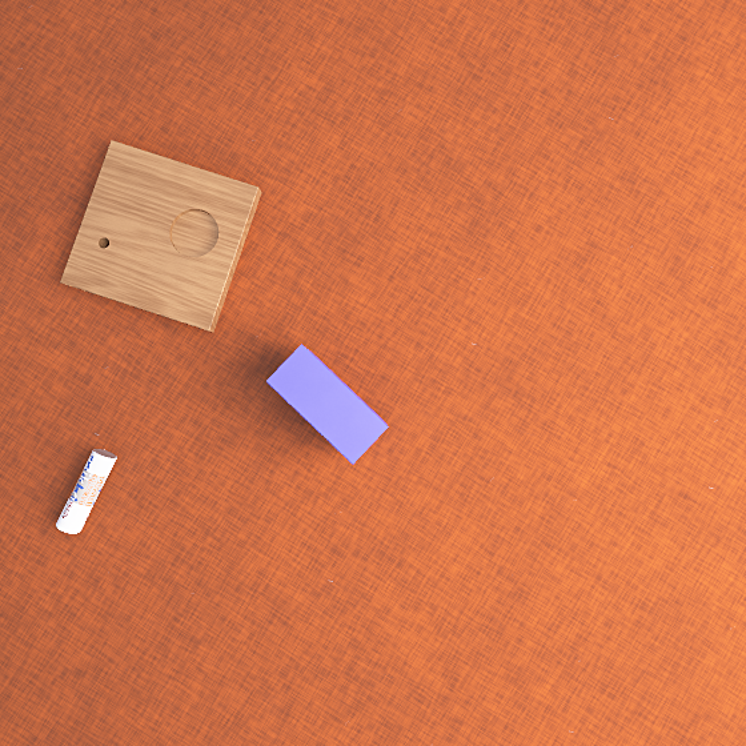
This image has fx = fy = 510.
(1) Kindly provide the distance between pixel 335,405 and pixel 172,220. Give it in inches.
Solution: 6
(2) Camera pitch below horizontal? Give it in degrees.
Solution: 87
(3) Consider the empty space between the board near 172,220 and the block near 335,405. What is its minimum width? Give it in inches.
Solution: 2
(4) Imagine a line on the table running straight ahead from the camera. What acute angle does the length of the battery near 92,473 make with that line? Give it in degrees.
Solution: 26
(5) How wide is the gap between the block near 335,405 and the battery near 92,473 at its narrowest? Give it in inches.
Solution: 4
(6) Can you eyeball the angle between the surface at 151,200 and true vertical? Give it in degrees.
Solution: 90
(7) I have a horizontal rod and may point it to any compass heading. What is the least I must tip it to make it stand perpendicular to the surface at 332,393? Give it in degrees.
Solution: 90
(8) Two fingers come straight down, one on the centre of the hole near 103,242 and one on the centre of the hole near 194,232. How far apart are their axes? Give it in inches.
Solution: 2
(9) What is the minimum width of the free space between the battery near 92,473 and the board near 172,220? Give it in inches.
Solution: 4
